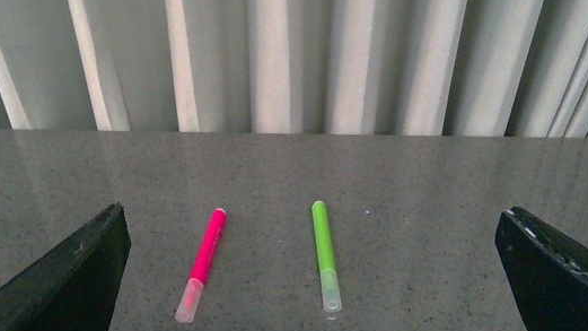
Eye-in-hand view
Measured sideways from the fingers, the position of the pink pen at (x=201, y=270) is 2.8 inches left.
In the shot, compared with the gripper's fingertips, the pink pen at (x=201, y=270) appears lower.
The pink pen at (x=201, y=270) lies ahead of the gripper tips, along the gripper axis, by 8.5 inches.
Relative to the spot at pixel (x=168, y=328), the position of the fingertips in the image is higher.
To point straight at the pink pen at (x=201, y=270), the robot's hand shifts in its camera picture down.
